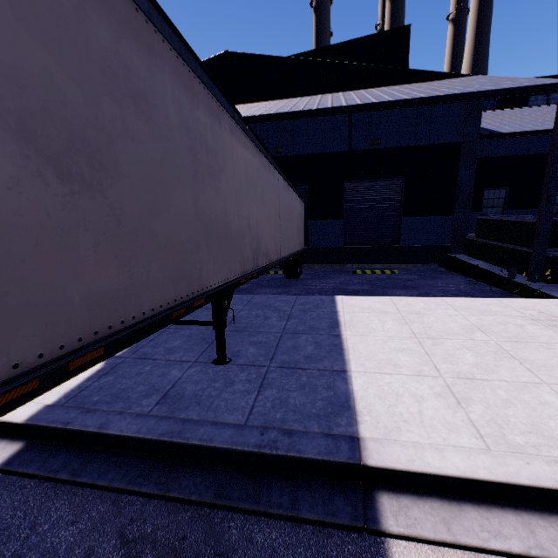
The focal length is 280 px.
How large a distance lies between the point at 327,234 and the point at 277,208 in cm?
824

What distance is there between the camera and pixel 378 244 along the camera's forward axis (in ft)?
51.0

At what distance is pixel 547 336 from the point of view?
16.3ft

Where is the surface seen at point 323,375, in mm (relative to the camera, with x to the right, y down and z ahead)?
(643, 1407, 4074)

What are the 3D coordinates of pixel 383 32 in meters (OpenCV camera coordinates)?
(5.01, -11.84, 13.41)

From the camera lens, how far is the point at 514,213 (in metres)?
19.0

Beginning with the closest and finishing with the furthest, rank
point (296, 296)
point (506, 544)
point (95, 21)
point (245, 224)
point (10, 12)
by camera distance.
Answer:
point (10, 12) < point (95, 21) < point (506, 544) < point (245, 224) < point (296, 296)

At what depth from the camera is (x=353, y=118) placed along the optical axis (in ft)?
46.3

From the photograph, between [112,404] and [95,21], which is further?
[112,404]

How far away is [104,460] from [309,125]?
15641mm

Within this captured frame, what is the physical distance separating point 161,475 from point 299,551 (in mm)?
1492

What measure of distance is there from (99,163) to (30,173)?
0.49 metres

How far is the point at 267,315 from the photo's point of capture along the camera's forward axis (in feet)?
21.4

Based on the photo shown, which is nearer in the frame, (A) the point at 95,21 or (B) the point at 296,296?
(A) the point at 95,21

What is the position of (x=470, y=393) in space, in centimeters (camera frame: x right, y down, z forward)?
(244, 146, 355)

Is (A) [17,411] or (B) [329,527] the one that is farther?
(A) [17,411]

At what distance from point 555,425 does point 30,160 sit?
503 cm

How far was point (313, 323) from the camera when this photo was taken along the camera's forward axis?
19.4ft

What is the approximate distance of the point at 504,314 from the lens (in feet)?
19.7

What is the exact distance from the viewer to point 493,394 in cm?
352

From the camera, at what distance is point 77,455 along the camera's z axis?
122 inches

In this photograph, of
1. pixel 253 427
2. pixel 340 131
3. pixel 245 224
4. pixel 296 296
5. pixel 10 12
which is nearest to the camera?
pixel 10 12

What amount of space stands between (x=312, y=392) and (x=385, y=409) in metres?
0.91
